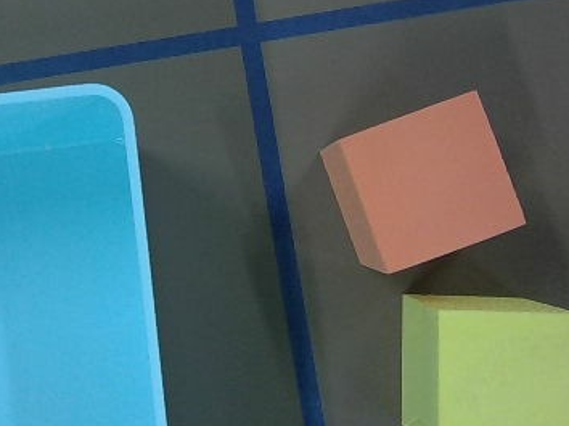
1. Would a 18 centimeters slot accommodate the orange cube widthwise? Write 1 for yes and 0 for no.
1
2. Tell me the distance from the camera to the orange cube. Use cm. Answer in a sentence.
Along the camera's viewing axis, the orange cube is 31.7 centimeters out.
